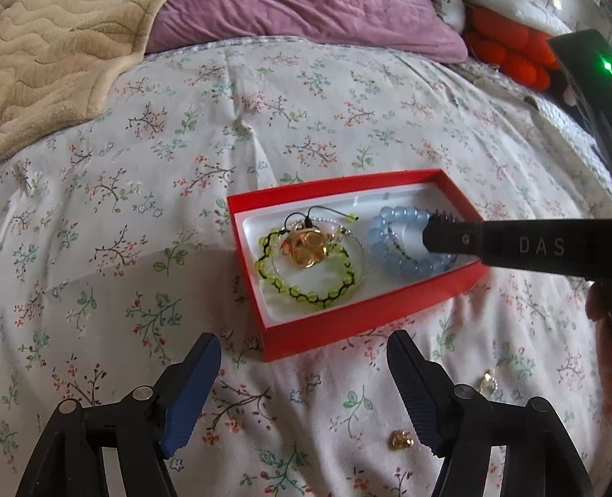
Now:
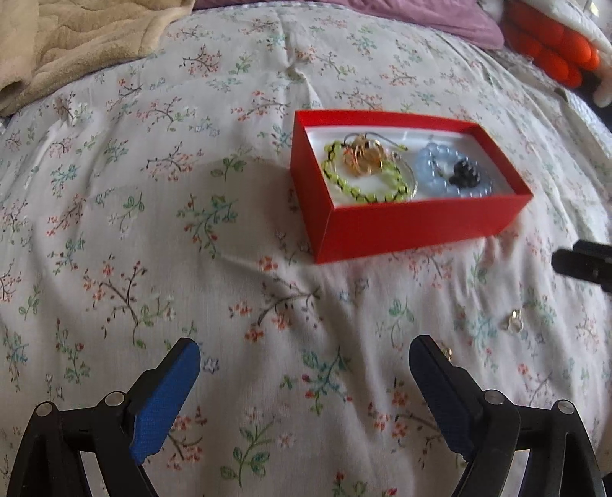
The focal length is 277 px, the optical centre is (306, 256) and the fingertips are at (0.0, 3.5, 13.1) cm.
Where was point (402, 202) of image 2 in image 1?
[344, 305]
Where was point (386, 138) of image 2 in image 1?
[333, 209]
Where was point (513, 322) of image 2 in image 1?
[485, 385]
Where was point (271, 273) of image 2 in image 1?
[219, 381]
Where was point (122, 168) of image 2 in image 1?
[74, 257]
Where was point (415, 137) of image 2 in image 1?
[368, 200]
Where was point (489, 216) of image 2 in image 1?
[453, 281]
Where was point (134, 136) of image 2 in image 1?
[83, 218]
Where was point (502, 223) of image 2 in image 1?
[470, 282]
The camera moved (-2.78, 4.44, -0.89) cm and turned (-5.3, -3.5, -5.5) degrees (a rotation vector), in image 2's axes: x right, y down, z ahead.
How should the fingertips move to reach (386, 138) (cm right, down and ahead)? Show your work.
Same point in image 1: (333, 209)
Lens distortion: too large to triangulate
Depth ≈ 19.6 cm
Right of the camera ≈ 6.3 cm
Down from the camera ≈ -9.2 cm
From the fingertips = (right, down, depth) − fingertips = (6.3, -9.2, 19.6) − (0.0, 3.5, 13.1) = (6.3, -12.7, 6.5) cm
Between the fingers? no
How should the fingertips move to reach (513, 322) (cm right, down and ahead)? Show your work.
Same point in image 1: (485, 385)
Lens distortion: too large to triangulate
Depth ≈ 17.4 cm
Right of the camera ≈ 16.8 cm
Down from the camera ≈ 5.4 cm
From the fingertips = (right, down, depth) − fingertips = (16.8, 5.4, 17.4) − (0.0, 3.5, 13.1) = (16.8, 1.9, 4.3) cm
Between the fingers? no
